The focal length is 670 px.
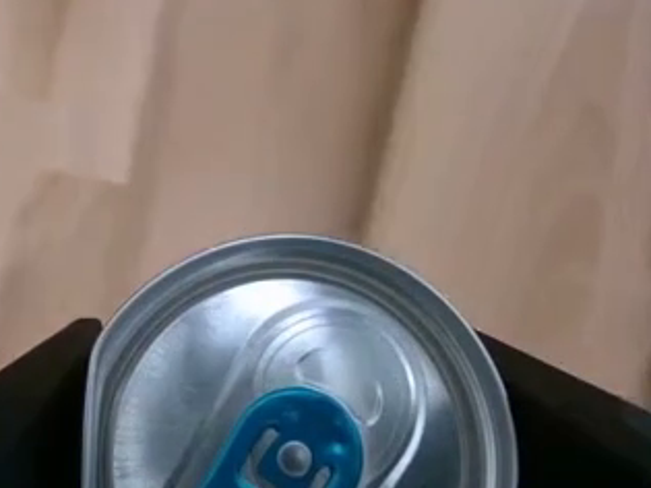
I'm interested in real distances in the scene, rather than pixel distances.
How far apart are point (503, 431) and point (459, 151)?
0.240 meters

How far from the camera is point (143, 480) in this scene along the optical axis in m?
0.075

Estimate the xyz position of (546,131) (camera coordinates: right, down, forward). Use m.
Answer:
(0.099, -0.052, 0.326)

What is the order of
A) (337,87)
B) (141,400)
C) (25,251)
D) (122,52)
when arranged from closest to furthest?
1. (141,400)
2. (25,251)
3. (122,52)
4. (337,87)

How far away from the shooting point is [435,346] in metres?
0.084

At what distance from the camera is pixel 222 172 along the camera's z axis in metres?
0.322

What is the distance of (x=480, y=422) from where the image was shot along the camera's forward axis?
0.270 feet

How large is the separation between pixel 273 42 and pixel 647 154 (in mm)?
185

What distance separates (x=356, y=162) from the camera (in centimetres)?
34.4

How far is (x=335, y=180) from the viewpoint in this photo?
338mm

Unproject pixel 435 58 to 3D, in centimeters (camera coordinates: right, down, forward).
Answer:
(4.9, -8.5, 31.8)

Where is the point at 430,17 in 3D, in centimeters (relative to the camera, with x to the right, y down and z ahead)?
(4.8, -10.6, 32.2)

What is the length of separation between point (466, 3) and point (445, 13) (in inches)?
0.49

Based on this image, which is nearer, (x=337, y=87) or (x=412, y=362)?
(x=412, y=362)

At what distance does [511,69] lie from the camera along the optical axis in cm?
32.7

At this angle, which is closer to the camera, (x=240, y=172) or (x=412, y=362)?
(x=412, y=362)

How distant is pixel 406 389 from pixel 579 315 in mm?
252

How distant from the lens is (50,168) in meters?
0.298

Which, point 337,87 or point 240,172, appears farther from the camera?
point 337,87

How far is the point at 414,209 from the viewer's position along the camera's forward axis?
0.300 m

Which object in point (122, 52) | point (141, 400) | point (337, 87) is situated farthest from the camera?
point (337, 87)

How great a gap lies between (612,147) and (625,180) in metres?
0.016

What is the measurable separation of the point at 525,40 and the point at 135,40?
0.618 feet
